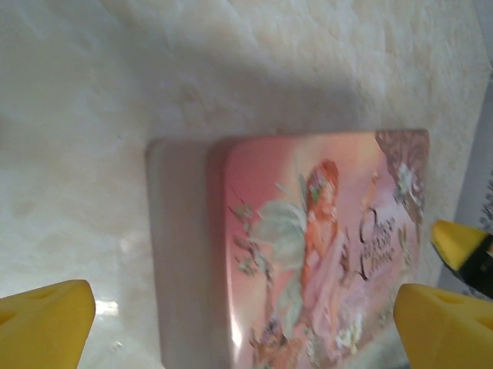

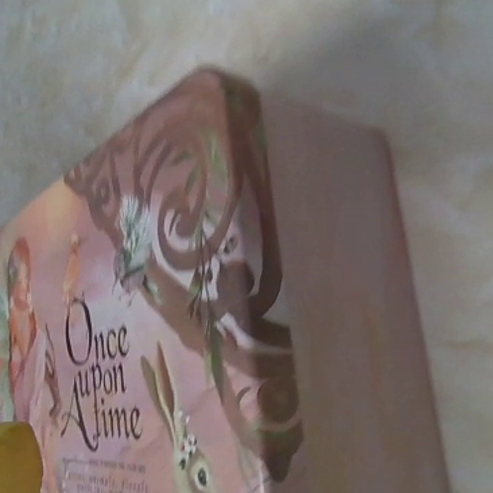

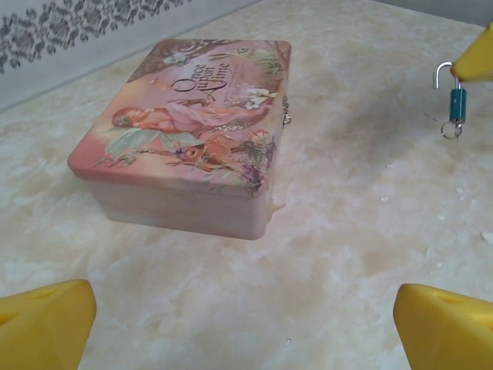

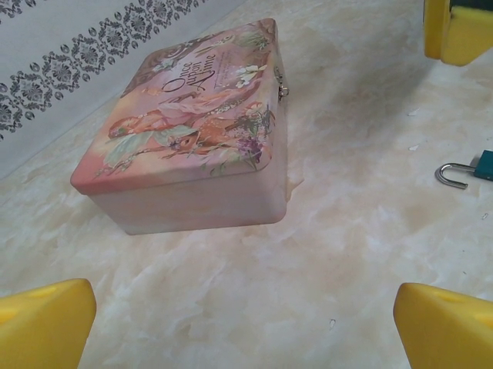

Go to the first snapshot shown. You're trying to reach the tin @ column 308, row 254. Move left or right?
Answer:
Right.
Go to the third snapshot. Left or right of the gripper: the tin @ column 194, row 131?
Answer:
Left.
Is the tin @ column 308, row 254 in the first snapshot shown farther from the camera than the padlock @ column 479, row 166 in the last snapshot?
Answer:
No.
